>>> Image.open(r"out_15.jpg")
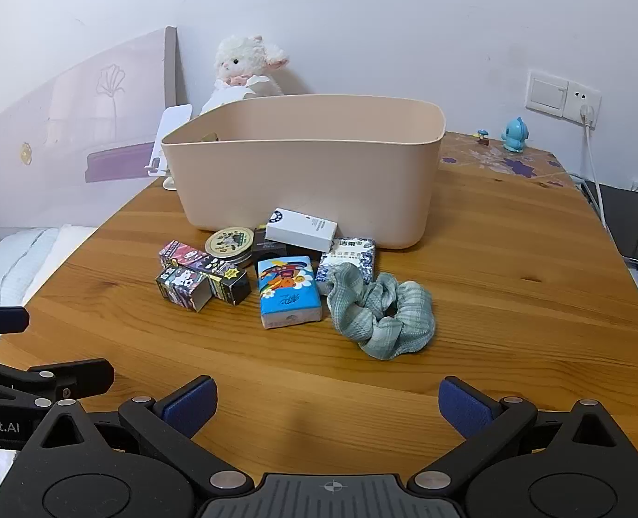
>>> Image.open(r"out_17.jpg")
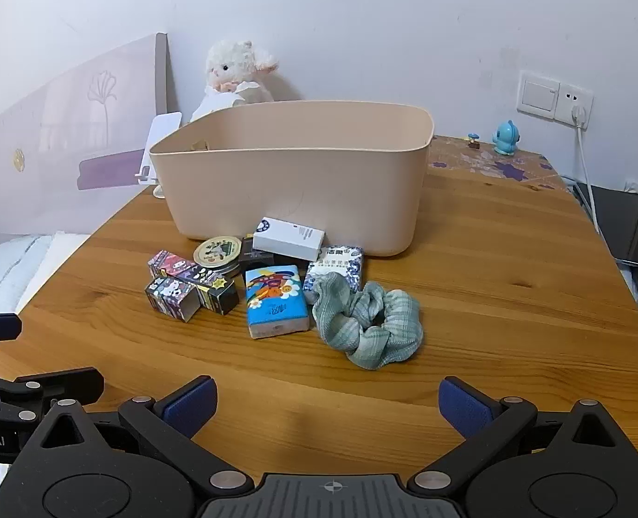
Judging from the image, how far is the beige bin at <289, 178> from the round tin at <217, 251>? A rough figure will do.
11 cm
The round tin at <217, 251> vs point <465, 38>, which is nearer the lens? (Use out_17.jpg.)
the round tin at <217, 251>
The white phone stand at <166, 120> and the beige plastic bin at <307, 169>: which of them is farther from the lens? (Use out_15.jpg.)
the white phone stand
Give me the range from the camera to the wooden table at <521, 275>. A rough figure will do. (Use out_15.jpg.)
31 cm
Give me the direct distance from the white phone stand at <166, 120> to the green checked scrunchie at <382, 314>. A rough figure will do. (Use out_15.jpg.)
46 cm
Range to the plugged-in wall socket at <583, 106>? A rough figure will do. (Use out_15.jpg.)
52 cm
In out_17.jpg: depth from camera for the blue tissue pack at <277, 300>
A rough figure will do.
28 cm
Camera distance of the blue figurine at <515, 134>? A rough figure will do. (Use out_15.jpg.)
57 cm
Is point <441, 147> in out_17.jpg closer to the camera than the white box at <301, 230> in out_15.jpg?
no
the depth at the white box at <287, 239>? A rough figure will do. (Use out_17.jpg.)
31 cm
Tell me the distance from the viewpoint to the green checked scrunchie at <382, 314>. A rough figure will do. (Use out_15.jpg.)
25 cm
